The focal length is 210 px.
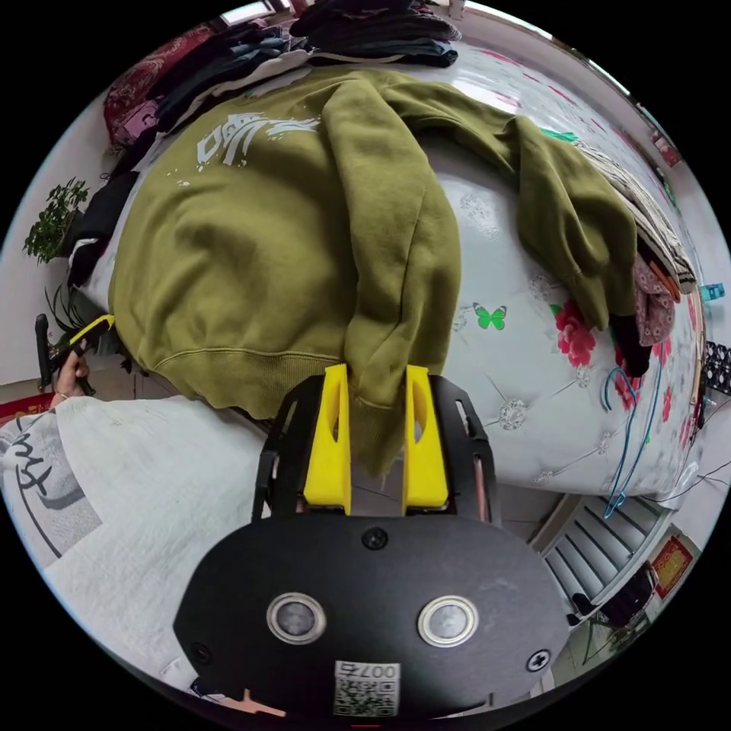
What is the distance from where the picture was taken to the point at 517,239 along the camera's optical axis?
178mm

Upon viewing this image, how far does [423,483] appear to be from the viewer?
0.062 meters

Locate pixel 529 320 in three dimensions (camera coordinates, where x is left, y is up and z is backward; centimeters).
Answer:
(-17.5, 5.6, -18.5)

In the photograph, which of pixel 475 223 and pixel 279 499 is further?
pixel 475 223

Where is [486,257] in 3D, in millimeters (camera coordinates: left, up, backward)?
(-126, 121, -184)

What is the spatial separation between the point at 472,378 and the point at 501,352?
4.2cm

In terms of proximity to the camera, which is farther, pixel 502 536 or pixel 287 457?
pixel 287 457

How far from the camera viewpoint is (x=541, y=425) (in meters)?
0.189

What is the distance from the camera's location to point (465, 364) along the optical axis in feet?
0.631

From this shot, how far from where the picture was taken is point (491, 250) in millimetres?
183

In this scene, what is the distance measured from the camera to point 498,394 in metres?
0.191

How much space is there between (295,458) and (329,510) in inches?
0.87

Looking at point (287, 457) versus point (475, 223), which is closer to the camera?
point (287, 457)

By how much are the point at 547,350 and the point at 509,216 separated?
16.2 centimetres

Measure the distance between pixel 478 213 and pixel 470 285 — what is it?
0.094 m

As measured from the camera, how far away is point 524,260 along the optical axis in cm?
18.0

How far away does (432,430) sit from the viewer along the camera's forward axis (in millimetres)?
79
